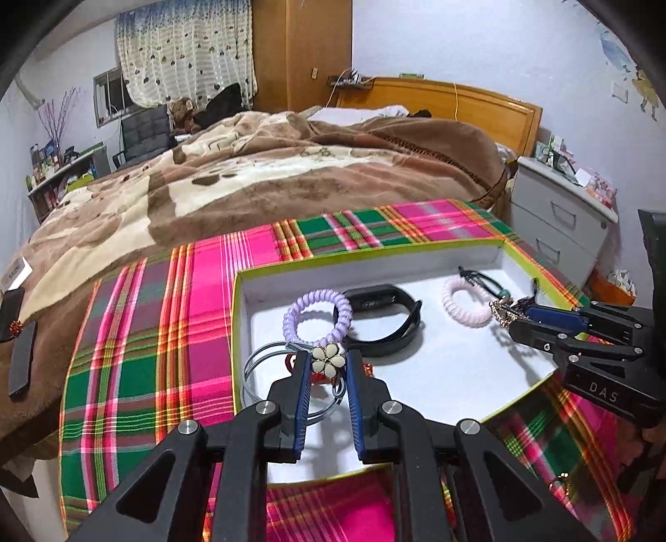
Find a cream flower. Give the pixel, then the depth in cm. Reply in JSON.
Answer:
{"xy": [328, 358], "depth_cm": 11.9}

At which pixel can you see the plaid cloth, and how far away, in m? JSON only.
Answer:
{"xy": [166, 334], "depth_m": 0.180}

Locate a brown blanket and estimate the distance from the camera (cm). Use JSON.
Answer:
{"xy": [270, 175], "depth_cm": 58.5}

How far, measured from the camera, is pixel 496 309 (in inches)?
7.06

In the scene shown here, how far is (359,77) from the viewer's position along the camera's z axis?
133.3cm

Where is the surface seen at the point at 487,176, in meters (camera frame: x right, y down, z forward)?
(0.489, -0.356, 0.629)

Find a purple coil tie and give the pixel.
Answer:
(316, 317)

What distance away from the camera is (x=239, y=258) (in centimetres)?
25.3

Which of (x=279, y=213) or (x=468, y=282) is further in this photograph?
(x=279, y=213)

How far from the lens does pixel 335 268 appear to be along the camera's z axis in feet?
0.68

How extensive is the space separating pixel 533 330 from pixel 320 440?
161 millimetres

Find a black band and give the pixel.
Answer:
(382, 317)

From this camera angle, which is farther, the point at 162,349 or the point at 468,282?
the point at 468,282

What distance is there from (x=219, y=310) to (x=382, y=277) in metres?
0.14

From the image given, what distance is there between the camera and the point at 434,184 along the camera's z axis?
58.9 cm

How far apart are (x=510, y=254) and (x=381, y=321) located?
17.8cm

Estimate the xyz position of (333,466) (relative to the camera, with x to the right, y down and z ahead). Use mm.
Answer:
(2, 96, 117)

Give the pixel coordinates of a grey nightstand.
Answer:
(558,225)

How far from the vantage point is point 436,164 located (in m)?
0.67

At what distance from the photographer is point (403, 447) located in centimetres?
5.8

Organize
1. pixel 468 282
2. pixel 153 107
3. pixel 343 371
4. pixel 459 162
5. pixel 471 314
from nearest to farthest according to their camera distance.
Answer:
pixel 343 371 → pixel 471 314 → pixel 468 282 → pixel 459 162 → pixel 153 107

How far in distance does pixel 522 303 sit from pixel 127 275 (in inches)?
16.30

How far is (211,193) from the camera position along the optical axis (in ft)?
1.72
